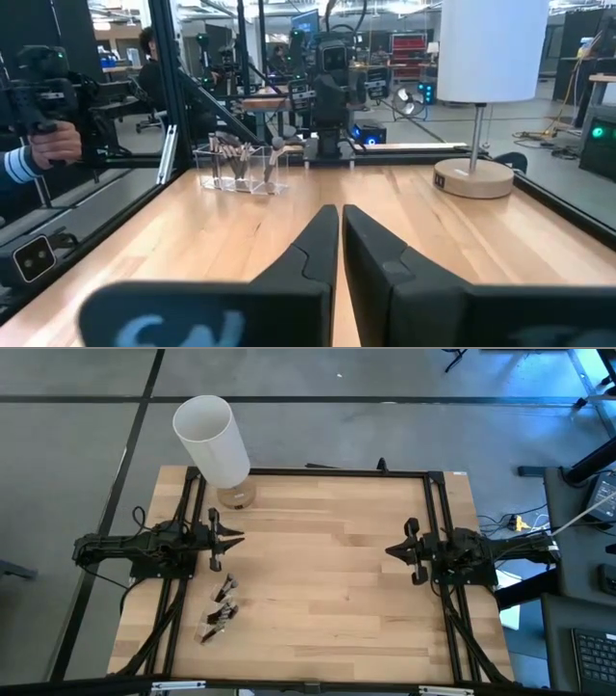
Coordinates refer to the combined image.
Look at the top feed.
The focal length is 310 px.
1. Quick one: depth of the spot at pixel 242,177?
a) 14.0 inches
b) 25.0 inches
b
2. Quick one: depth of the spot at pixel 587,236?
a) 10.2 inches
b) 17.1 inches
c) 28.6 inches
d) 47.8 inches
b
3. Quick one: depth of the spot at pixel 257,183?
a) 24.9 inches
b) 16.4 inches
a
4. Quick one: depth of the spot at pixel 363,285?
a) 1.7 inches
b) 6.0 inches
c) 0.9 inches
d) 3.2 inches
d
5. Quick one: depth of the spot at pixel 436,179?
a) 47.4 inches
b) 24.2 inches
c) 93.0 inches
b
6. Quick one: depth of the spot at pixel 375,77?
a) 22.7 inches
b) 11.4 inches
a
